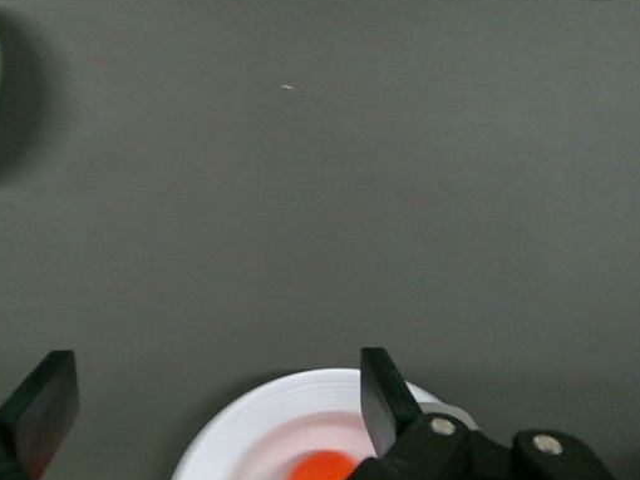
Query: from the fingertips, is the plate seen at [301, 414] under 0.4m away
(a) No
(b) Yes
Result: b
